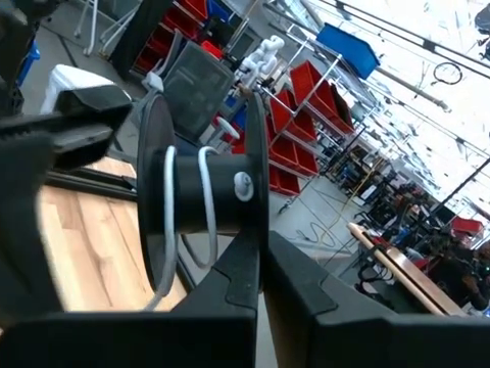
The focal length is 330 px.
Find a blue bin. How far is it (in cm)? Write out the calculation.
Pixel: (355, 50)
Edge pixels: (324, 26), (374, 70)
Apparent size = √((374 − 324)² + (70 − 26)²) = 67 px
Physical size ≈ 61.6 cm
Distance = focal length × physical size ÷ apparent size = 330 × 61.6 ÷ 67 = 303.4 cm
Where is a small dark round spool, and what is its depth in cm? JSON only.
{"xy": [240, 215], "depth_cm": 11.9}
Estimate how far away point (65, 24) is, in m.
4.364
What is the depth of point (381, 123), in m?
4.533
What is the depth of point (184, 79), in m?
2.408
